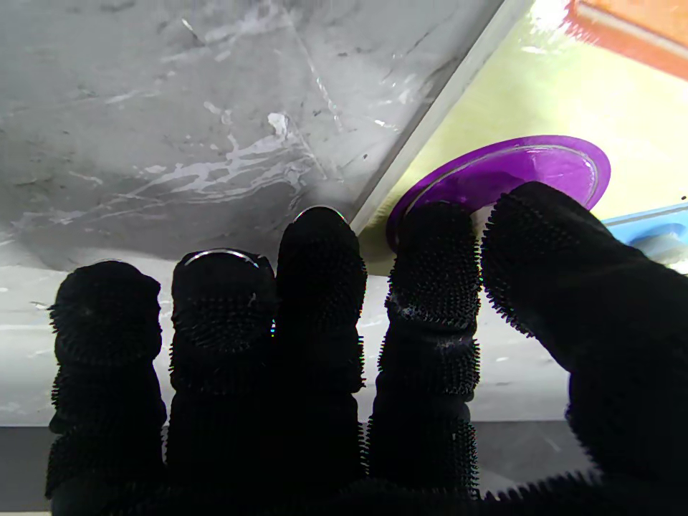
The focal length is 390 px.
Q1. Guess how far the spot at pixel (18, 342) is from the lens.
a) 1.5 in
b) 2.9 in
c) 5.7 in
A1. c

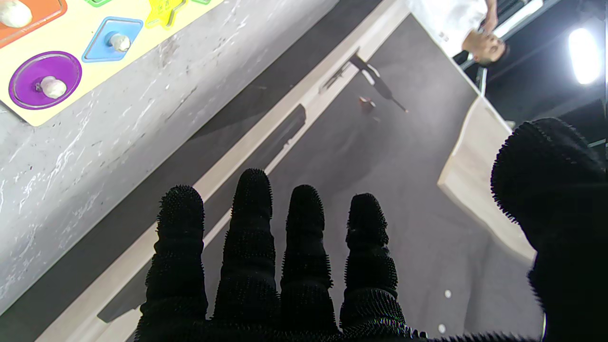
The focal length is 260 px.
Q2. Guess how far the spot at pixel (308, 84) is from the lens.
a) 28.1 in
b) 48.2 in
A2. a

